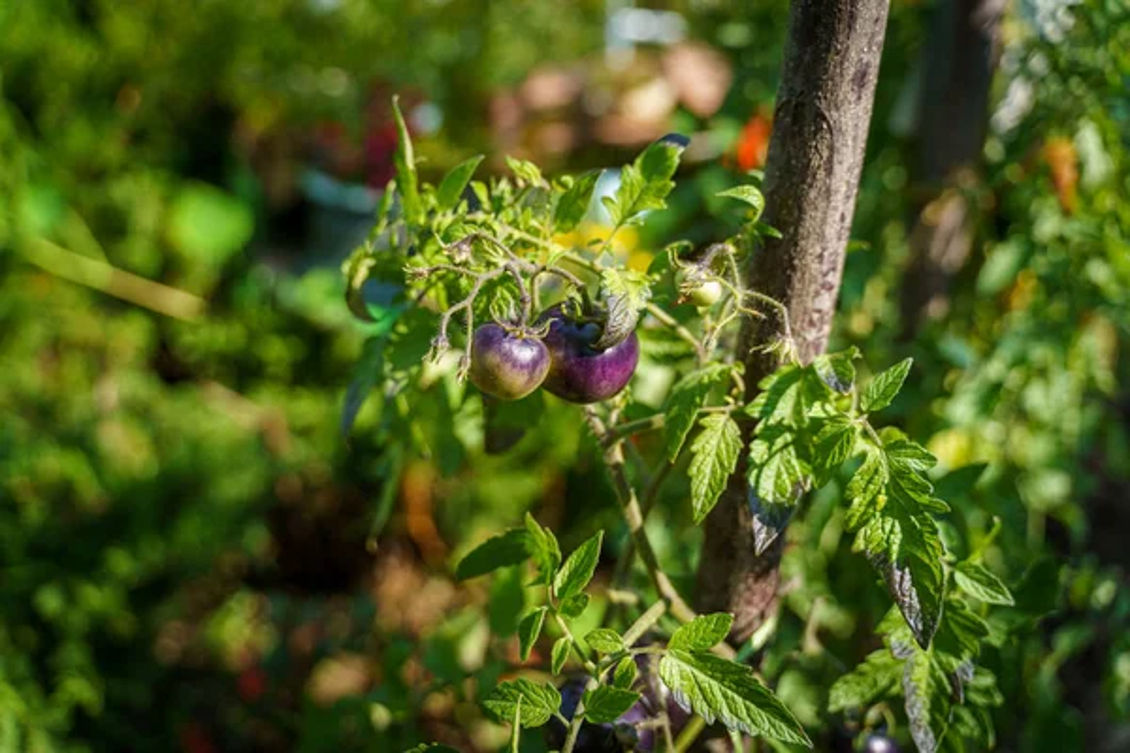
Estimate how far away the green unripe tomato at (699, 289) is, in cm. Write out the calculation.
Opposite edges: (677, 289), (723, 289)
Physical span ≈ 2.6 cm
Span in the image = 723 - 677 = 46 px
Focal length ≈ 1040 px
Depth = focal length × physical span / span in the image = 1040 × 2.6 / 46 = 58.8 cm
